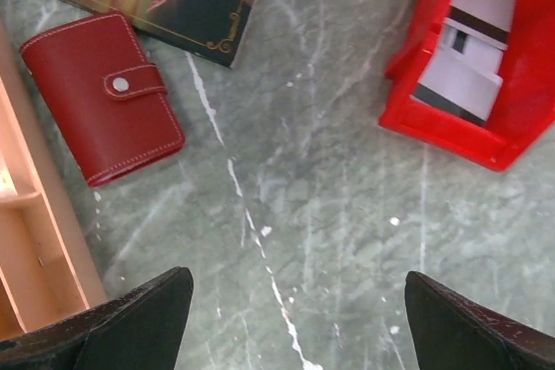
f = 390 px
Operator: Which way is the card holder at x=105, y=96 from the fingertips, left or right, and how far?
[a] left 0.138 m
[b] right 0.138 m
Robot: a
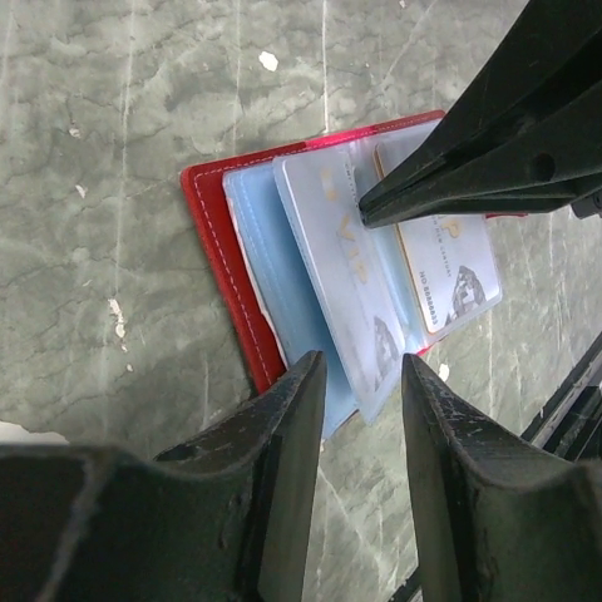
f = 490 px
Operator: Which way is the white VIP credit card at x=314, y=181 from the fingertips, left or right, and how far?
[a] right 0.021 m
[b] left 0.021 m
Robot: b
